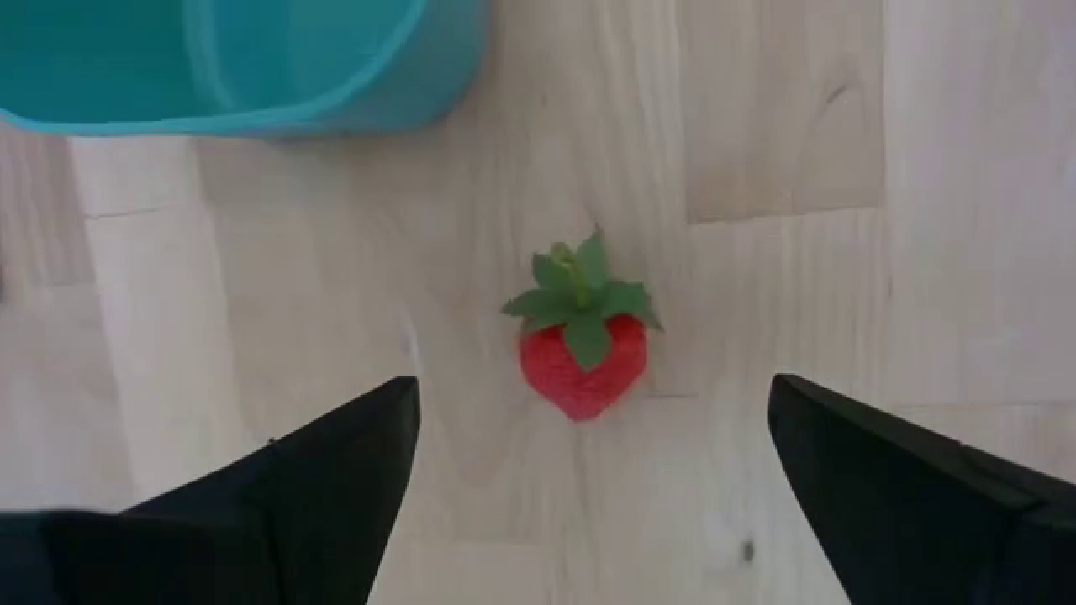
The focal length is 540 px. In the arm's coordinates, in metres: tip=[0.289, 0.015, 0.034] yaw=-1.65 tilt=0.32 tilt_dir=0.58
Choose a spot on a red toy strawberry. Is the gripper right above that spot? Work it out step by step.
Red toy strawberry: pixel (579, 352)
Spot straight below the gripper: (598, 382)
Gap right in the image: about -0.004 m
Gap up in the image: about 0.007 m
Image right, in the arm's axes = (cos(yaw), sin(yaw)) = (cos(-1.65), sin(-1.65)) = (-0.079, -0.997)
Image up, in the arm's axes = (-sin(yaw), cos(yaw)) = (0.997, -0.079)
Move = gap right * image right + gap up * image up = -0.004 * (-0.079, -0.997) + 0.007 * (0.997, -0.079) = (0.007, 0.003) m
Target = tip + move = (0.289, 0.015) + (0.007, 0.003) = (0.296, 0.018) m
Length of the move = sqrt(0.007^2 + 0.003^2) = 0.008 m
Lined up (within 0.02 m)? 0.008 < 0.02, so yes
